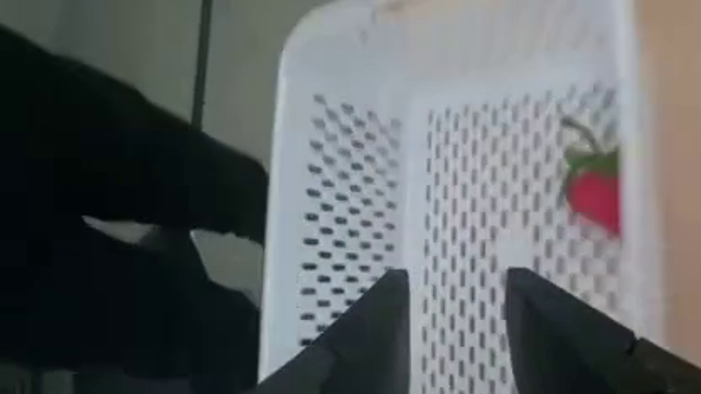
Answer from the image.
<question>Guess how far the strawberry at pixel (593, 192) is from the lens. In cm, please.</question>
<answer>22.3</answer>
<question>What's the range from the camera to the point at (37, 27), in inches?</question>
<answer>112.6</answer>
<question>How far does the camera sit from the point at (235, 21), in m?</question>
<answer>1.803</answer>
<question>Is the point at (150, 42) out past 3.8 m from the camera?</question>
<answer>no</answer>
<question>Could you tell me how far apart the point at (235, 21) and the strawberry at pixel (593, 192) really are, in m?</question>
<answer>1.743</answer>
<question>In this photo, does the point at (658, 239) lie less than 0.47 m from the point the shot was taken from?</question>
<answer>yes</answer>
